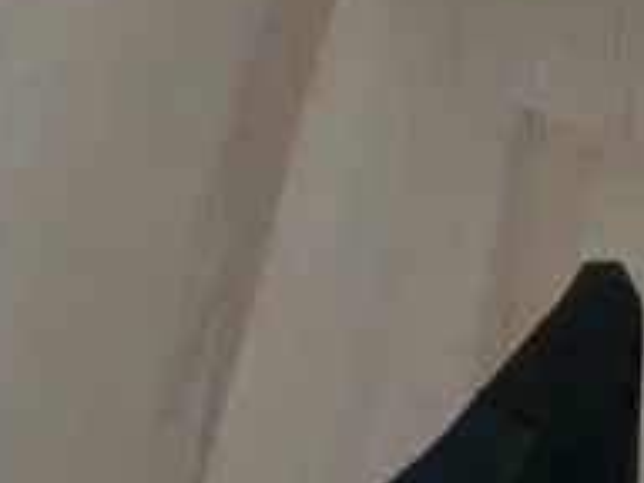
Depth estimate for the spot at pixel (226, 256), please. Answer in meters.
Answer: 0.232 meters
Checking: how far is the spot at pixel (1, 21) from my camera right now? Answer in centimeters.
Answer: 24.4 centimeters
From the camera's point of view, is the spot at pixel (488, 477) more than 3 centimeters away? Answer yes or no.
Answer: yes
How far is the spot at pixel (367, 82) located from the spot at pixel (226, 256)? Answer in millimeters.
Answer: 51 millimeters
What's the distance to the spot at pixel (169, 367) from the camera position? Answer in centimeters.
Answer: 22.4 centimeters
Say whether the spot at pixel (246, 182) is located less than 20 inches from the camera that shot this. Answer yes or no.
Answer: yes
